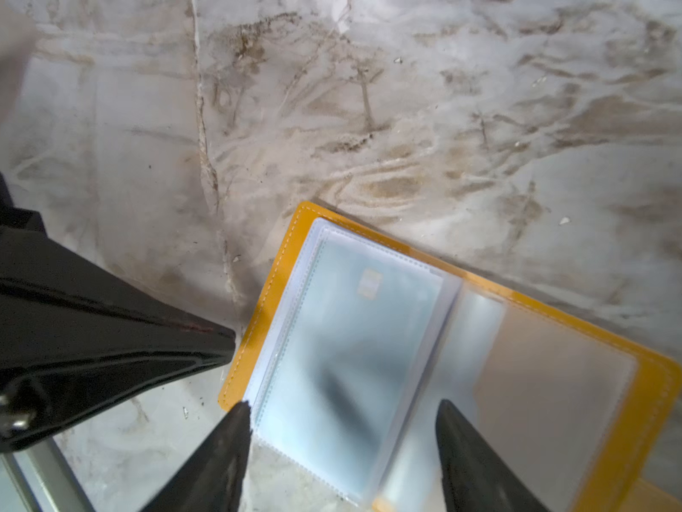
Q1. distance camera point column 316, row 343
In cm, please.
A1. 12.7 centimeters.

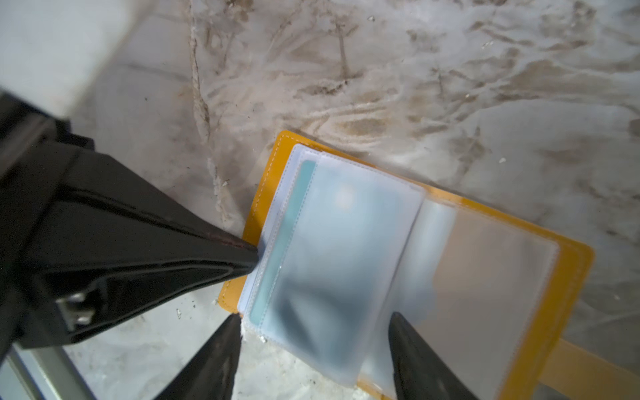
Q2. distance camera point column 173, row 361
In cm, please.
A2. 13.8 centimeters.

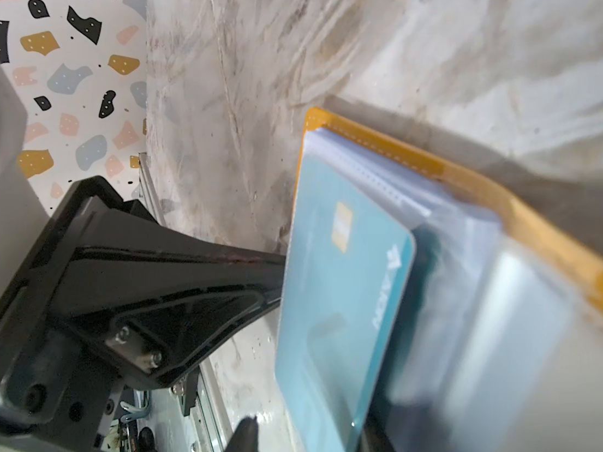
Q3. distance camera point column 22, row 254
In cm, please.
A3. 13.9 centimeters.

